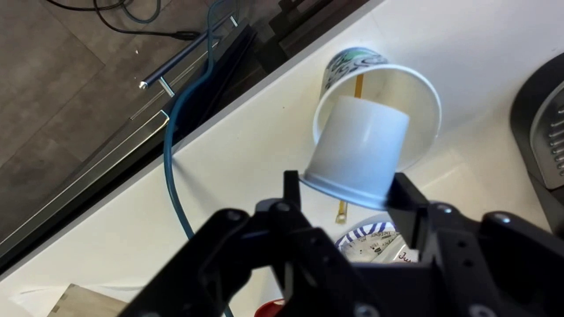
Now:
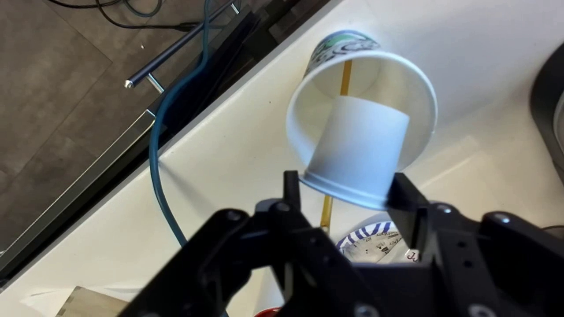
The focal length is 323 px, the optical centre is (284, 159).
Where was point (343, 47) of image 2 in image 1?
[362, 61]
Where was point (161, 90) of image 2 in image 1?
[172, 93]
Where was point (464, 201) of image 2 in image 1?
hidden
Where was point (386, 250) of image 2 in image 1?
[378, 250]
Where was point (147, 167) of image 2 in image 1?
[161, 163]
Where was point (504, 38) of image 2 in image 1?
[490, 62]
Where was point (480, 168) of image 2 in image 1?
[466, 176]
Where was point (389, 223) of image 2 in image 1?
[386, 223]
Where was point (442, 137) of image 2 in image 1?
[435, 146]
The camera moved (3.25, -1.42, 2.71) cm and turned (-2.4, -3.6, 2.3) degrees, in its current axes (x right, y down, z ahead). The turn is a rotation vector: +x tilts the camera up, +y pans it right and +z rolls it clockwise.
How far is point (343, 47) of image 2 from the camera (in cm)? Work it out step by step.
In image 1: (362, 61)
Lens distortion: small
With the camera's turn undone = (362, 61) rotated by (2.4, 3.6, -2.3) degrees = (381, 41)
Disparity in x = 381 - 343 = 38 px
Pixels from centre = 381 - 284 = 97 px
Depth = (focal length × move right - pixels from centre × move ahead) / disparity = (323 × 3.25 - 97 × 2.71) / 38 = (1049.75 - 262.87) / 38 = 786.88 / 38 = 20.7 cm
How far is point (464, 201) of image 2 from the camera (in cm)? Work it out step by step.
In image 1: hidden, so can't triangulate
Estimated depth ≈ 36.5 cm
